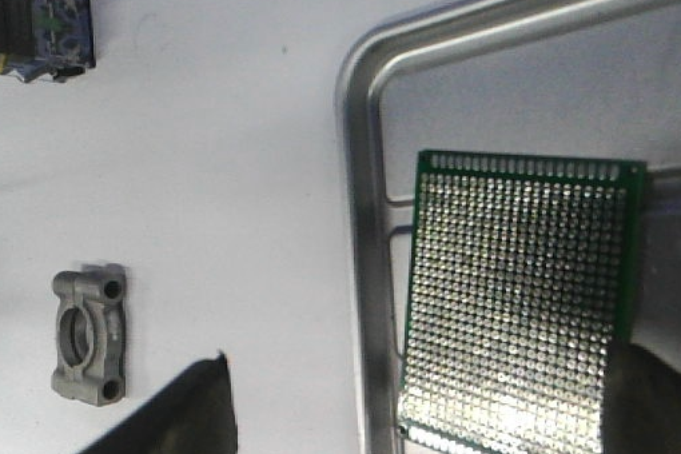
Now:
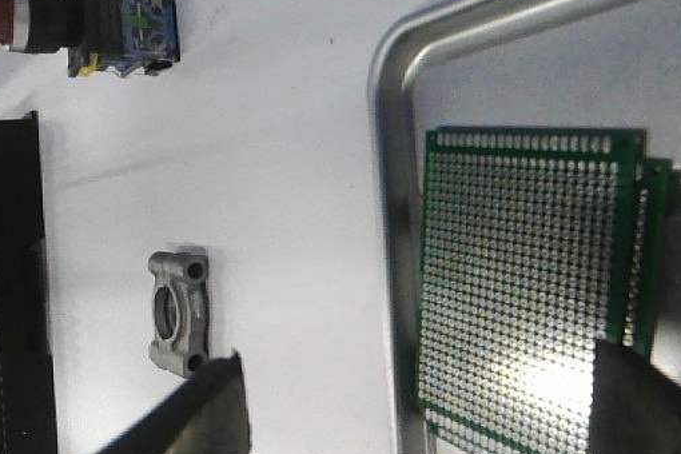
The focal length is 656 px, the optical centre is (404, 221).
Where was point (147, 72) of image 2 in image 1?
[55, 78]
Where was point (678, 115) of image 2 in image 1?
[652, 123]
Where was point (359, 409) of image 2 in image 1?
[315, 422]
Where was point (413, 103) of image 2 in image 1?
[380, 113]
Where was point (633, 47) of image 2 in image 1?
[608, 61]
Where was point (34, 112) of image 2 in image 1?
out of view
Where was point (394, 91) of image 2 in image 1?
[360, 102]
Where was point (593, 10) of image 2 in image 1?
[569, 27]
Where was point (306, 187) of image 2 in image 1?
[253, 197]
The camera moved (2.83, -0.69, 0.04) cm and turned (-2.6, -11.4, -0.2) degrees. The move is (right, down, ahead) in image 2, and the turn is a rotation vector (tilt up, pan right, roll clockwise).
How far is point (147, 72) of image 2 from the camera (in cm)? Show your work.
In image 1: (55, 78)
Lens distortion: small
Without the rotation = (55, 78) rotated by (2.6, 11.4, 0.2) degrees = (206, 58)
Parallax in x = 206 - 147 = 59 px
Pixels from centre = 206 - 404 = -198 px
Depth = (focal length · move right - pixels from centre · move ahead) / parallax = (656 · 2.83 - (-198) · 0.04) / 59 = (1856.48 - (-7.92)) / 59 = 1864.4 / 59 = 31.6 cm
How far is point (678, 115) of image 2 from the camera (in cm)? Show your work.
In image 1: (652, 123)
Lens distortion: small
Without the rotation = (652, 123) rotated by (2.6, 11.4, 0.2) degrees = (819, 81)
Parallax in x = 819 - 678 = 141 px
Pixels from centre = 819 - 404 = 415 px
Depth = (focal length · move right - pixels from centre · move ahead) / parallax = (656 · 2.83 - 415 · 0.04) / 141 = (1856.48 - 16.6) / 141 = 1839.88 / 141 = 13.0 cm
